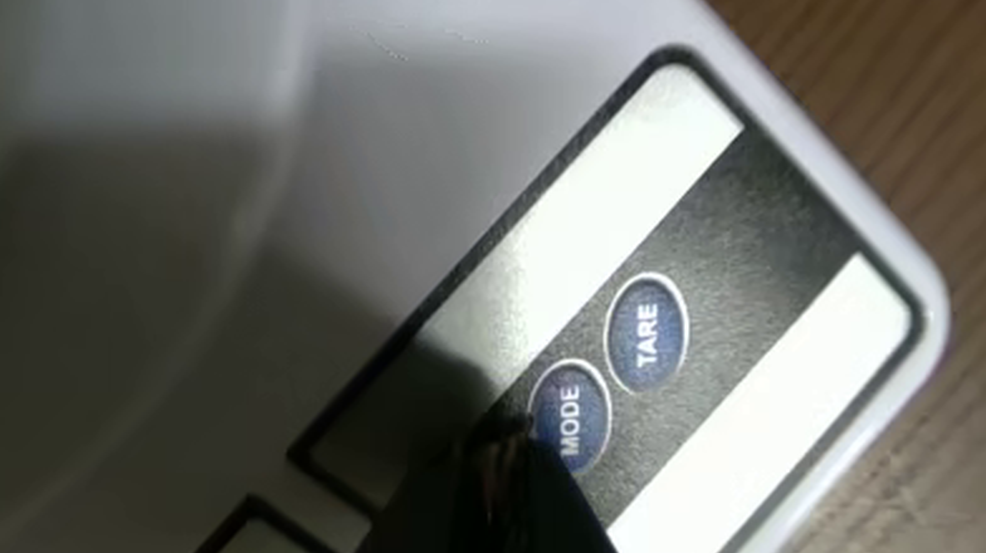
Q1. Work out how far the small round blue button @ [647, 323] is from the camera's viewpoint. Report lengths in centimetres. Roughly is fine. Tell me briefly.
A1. Around 10 centimeters.

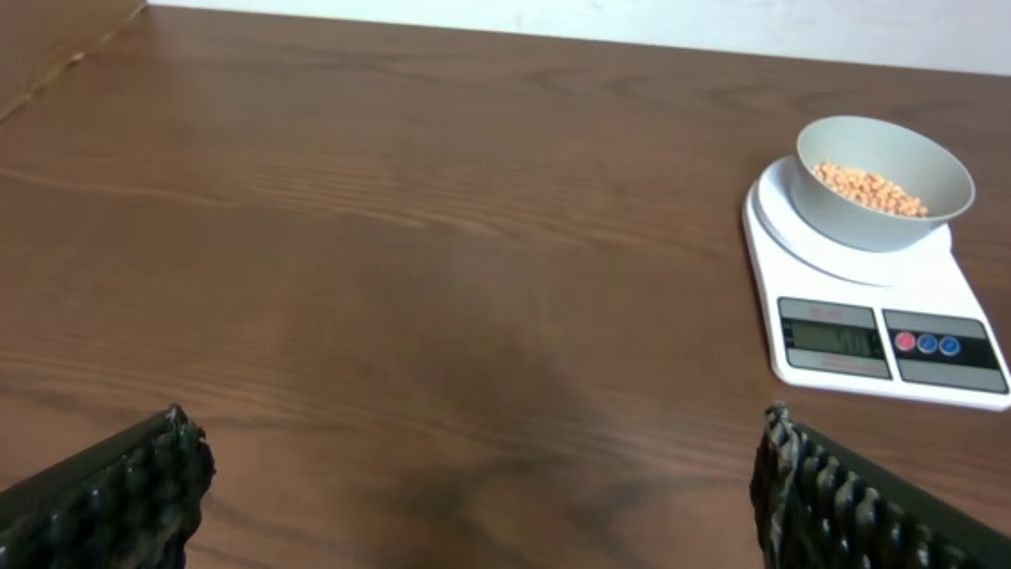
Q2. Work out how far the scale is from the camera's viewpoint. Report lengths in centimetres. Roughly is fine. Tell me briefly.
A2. Around 41 centimeters.

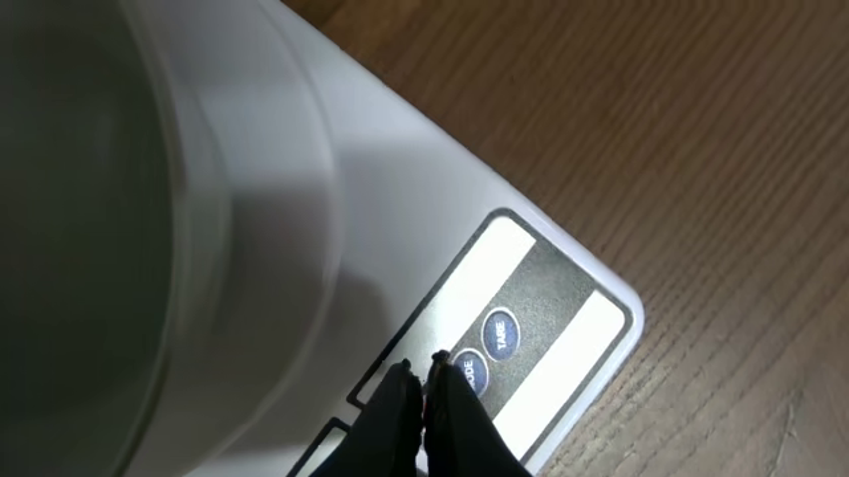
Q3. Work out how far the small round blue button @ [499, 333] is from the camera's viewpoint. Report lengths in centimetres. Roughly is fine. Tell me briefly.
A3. Around 12 centimeters.

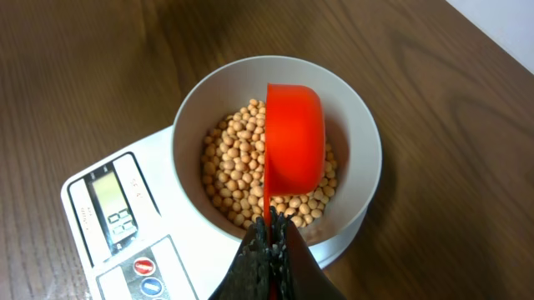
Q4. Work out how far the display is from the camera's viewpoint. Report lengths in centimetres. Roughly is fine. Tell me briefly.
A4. Around 19 centimeters.

